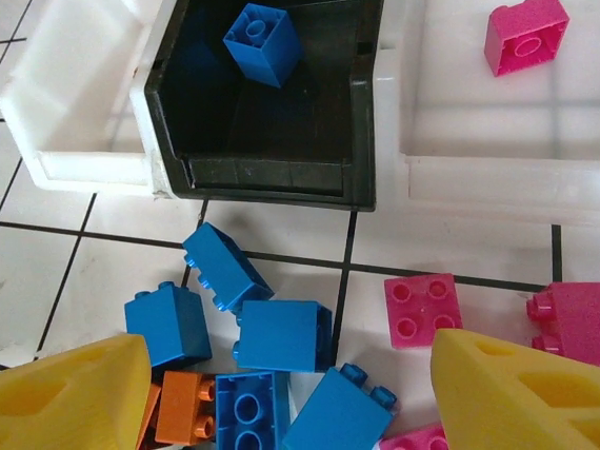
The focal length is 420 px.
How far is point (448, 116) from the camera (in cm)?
23.8
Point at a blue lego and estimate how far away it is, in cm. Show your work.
Position in the image: (261, 41)
Edge pixels: (244, 74), (287, 13)
Apparent span = sqrt((287 - 244)^2 + (74 - 13)^2) = 75 px
Real span: about 5.0 cm
Depth = focal length * real span / apparent span = 420 * 5.0 / 75 = 28.0 cm
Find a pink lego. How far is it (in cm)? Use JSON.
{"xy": [525, 33], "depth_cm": 20.8}
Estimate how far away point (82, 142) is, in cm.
31.8
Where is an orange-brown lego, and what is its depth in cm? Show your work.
Position in the image: (186, 423)
Edge pixels: (160, 405), (213, 410)
Apparent span = sqrt((213 - 160)^2 + (410 - 405)^2) = 53 px
Real span: about 2.6 cm
Depth = focal length * real span / apparent span = 420 * 2.6 / 53 = 20.6 cm
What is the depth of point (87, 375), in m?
0.070
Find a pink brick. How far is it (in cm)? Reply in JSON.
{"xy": [575, 315], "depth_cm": 15.9}
